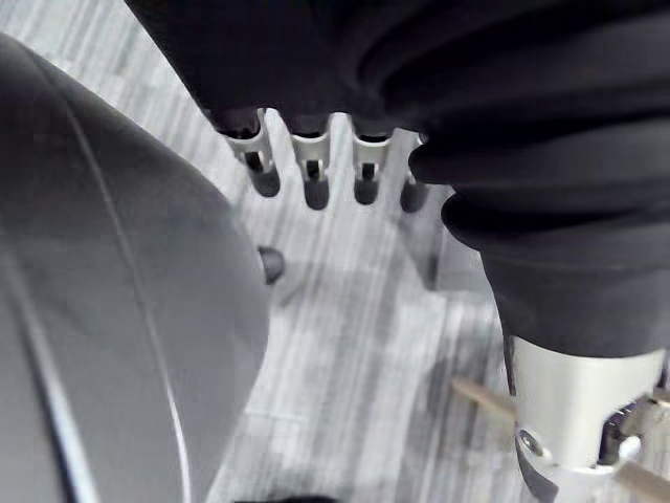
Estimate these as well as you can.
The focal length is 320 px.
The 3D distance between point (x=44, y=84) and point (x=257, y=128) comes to two inches.
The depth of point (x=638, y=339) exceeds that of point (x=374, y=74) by one inch.
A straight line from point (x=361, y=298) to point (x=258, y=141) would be eighteen inches long.
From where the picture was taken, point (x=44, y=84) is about three inches away.
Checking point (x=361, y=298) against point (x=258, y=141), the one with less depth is point (x=258, y=141).
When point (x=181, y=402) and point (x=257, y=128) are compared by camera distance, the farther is point (x=257, y=128).
